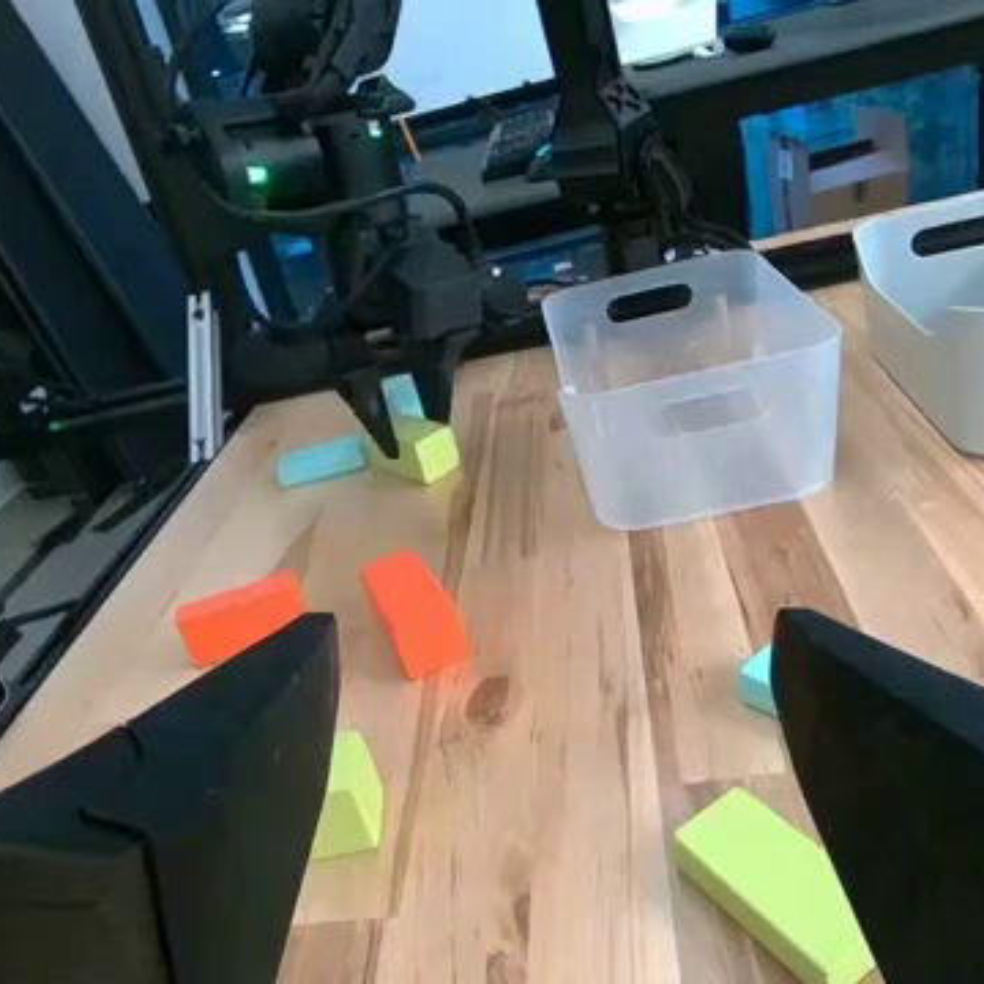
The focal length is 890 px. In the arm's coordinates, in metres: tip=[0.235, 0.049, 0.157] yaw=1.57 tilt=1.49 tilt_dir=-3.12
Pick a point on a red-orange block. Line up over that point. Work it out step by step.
Red-orange block: at (236, 616)
Spot straight below the gripper: below the picture
Error right in the picture ~ -0.173 m
Error up in the picture ~ 0.280 m
Picture right, in the arm's axes = (cos(yaw), sin(yaw)) = (cos(1.57), sin(1.57)) = (0.001, 1.000)
Picture up, in the arm's axes = (-sin(yaw), cos(yaw)) = (-1.000, 0.001)
Move = error right * picture right + error up * picture up = -0.173 * (0.001, 1.000) + 0.280 * (-1.000, 0.001) = (-0.280, -0.173) m
Goal = tip + move = (0.235, 0.049) + (-0.280, -0.173) = (-0.045, -0.124) m
Distance to move = sqrt((-0.280)**2 + (-0.173)**2) = 0.329 m
Lined up to begin with (within 0.02 m)? 0.329 >= 0.02, so no
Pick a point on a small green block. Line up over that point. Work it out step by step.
Small green block: at (351, 815)
Spot straight below the gripper: below the picture
Error right in the picture ~ -0.097 m
Error up in the picture ~ 0.142 m
Picture right, in the arm's axes = (cos(yaw), sin(yaw)) = (cos(1.57), sin(1.57)) = (0.001, 1.000)
Picture up, in the arm's axes = (-sin(yaw), cos(yaw)) = (-1.000, 0.001)
Move = error right * picture right + error up * picture up = -0.097 * (0.001, 1.000) + 0.142 * (-1.000, 0.001) = (-0.142, -0.097) m
Goal = tip + move = (0.235, 0.049) + (-0.142, -0.097) = (0.093, -0.048) m
Distance to move = sqrt((-0.142)**2 + (-0.097)**2) = 0.172 m
Lined up to begin with (within 0.02 m)? 0.172 >= 0.02, so no
